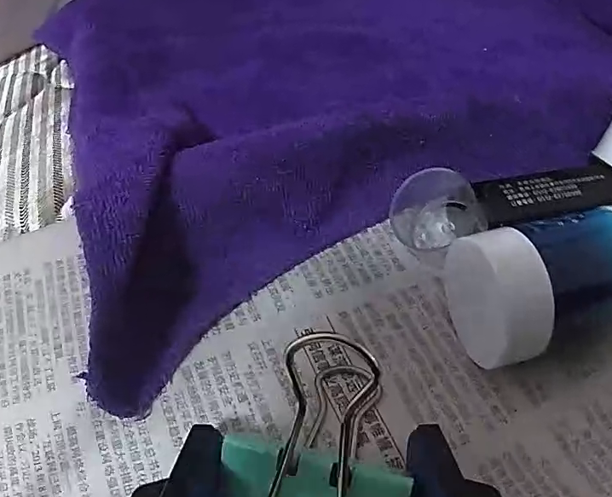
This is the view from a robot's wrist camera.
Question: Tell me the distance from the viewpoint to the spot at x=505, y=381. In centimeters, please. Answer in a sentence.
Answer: The distance between the lens and the spot at x=505, y=381 is 13 cm.

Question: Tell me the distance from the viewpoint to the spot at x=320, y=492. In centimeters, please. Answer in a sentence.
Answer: The distance between the lens and the spot at x=320, y=492 is 10 cm.

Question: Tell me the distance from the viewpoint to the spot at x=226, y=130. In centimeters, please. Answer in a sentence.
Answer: The distance between the lens and the spot at x=226, y=130 is 21 cm.

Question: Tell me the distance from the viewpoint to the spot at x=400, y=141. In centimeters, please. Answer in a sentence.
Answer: The distance between the lens and the spot at x=400, y=141 is 16 cm.

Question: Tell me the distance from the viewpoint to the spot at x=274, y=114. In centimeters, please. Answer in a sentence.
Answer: The distance between the lens and the spot at x=274, y=114 is 22 cm.

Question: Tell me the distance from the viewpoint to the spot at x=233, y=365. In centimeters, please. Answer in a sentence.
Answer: The distance between the lens and the spot at x=233, y=365 is 14 cm.

